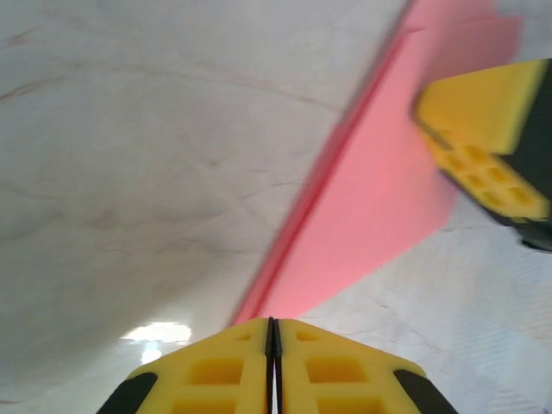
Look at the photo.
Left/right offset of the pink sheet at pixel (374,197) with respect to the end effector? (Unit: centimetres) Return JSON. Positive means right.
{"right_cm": 4.3}
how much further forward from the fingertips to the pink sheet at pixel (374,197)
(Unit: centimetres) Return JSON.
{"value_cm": 6.1}
